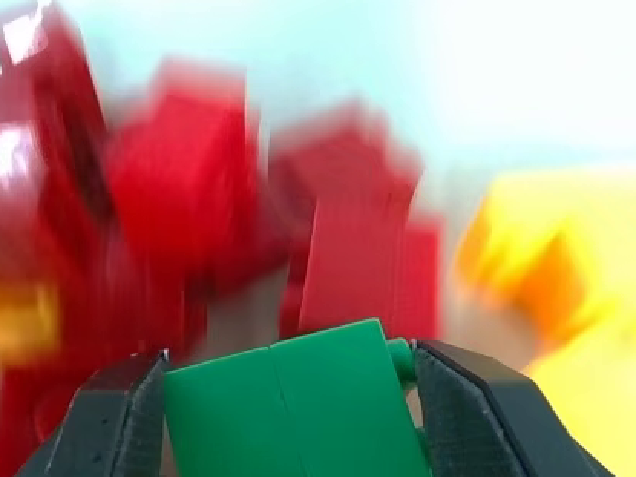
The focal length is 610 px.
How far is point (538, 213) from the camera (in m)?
0.126
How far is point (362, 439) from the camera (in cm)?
9.6
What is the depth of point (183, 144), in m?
0.119
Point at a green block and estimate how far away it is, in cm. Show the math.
Position in the image: (295, 444)
Edges: (178, 473), (410, 415)
Size in the image = sqrt((410 - 178)^2 + (473 - 415)^2) = 239 px
Physical size: about 3.9 cm
Depth = focal length * physical size / size in the image = 610 * 3.9 / 239 = 10.0 cm
